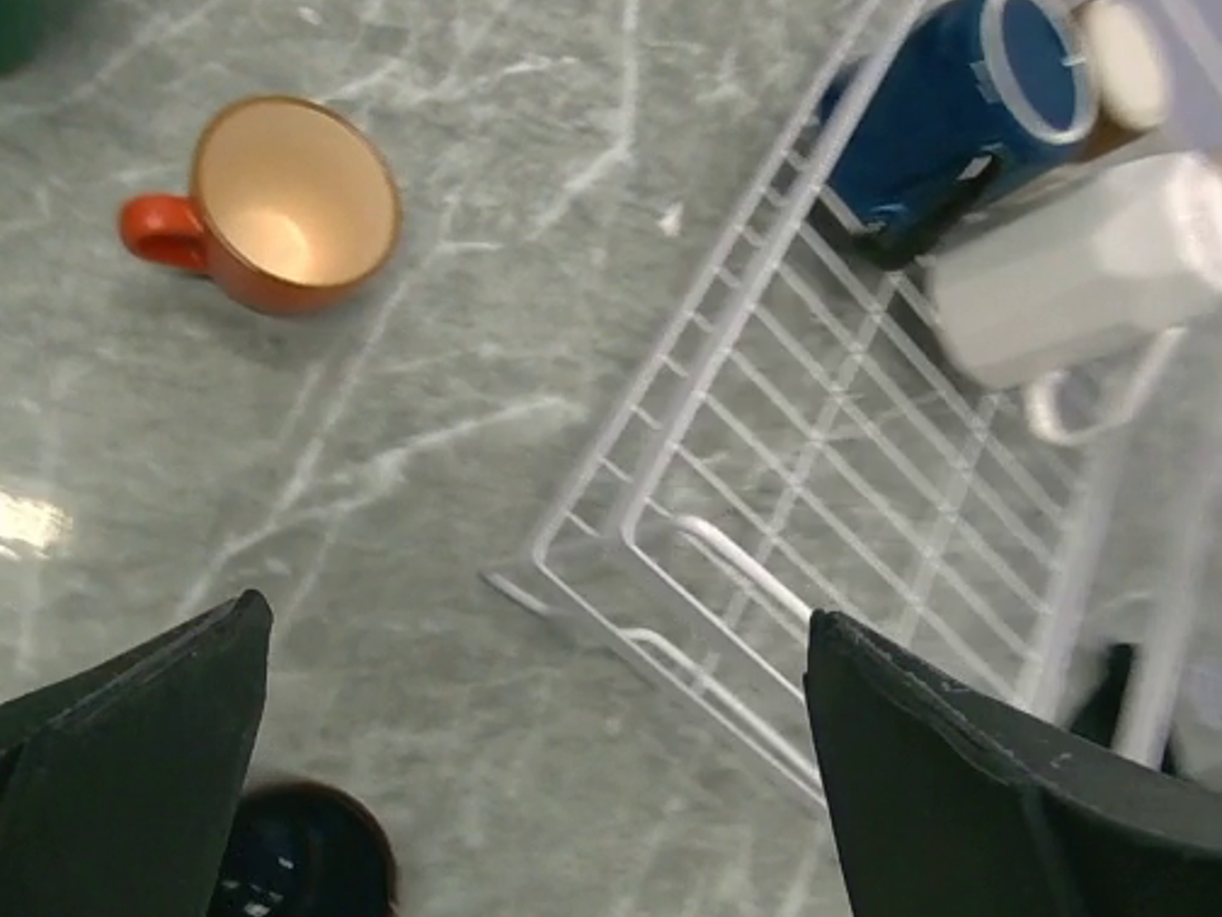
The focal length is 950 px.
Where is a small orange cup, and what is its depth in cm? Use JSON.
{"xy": [289, 217], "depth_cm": 29.2}
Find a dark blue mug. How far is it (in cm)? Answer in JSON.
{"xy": [983, 100], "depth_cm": 37.5}
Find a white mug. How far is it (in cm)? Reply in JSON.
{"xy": [1140, 251], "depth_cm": 38.7}
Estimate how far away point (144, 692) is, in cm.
10.7
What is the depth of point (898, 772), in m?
0.106
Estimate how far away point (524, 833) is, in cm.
35.8
